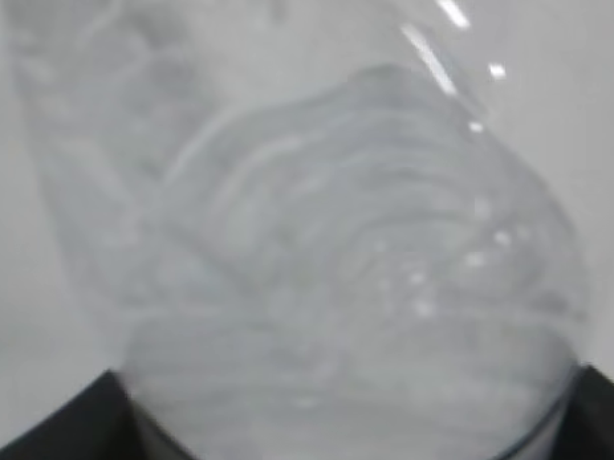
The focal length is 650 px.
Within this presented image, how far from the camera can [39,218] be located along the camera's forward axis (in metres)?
0.30

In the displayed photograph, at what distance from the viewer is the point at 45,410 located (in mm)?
268

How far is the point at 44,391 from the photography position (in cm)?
27.2

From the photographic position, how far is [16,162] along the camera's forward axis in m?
0.31

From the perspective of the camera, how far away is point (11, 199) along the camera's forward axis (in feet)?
0.98

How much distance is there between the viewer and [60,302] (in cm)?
29.4

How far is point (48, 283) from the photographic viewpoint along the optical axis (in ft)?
0.96
